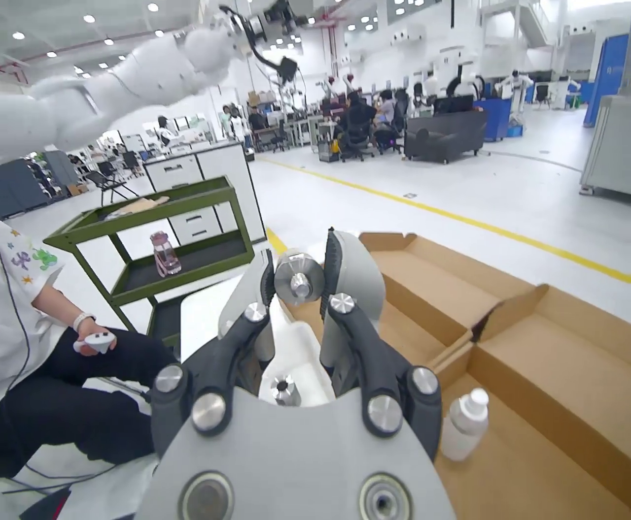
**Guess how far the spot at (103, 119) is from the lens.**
About 44.8 cm

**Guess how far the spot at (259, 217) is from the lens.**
About 219.5 cm

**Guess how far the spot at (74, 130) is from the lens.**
About 41.6 cm

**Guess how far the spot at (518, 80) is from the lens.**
About 340.2 cm

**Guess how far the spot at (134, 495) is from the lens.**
About 46.9 cm

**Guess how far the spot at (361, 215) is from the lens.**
About 226.3 cm

